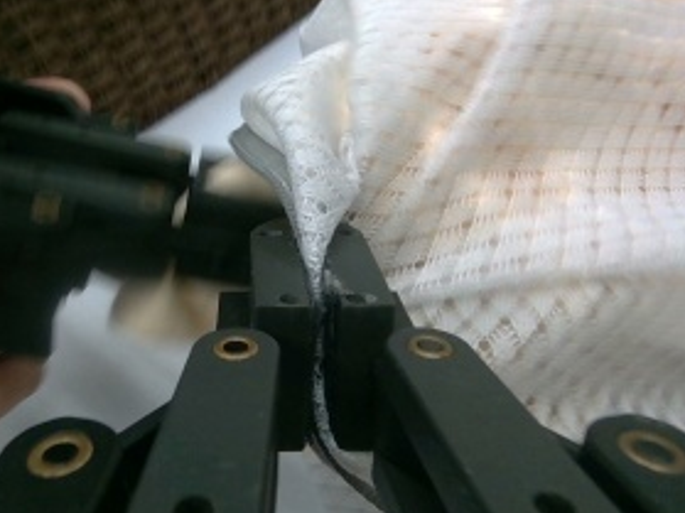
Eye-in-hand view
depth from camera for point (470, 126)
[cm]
About 14.8 centimetres.
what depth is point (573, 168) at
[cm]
That's 16.1 centimetres.
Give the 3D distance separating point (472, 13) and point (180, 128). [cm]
About 22.1 centimetres, straight-line.
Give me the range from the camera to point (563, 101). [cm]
The depth is 16.0 centimetres.
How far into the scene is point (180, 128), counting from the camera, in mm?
Maybe 332 millimetres.
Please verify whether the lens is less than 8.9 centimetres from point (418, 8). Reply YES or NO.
NO
